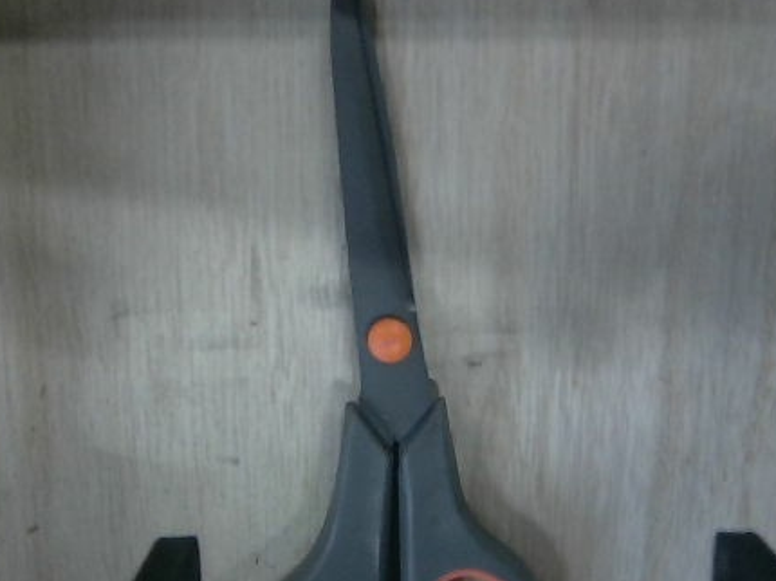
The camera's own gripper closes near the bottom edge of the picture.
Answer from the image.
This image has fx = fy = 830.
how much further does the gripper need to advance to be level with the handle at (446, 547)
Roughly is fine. About 1 in, forward only.
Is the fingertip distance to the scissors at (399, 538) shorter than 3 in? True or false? true
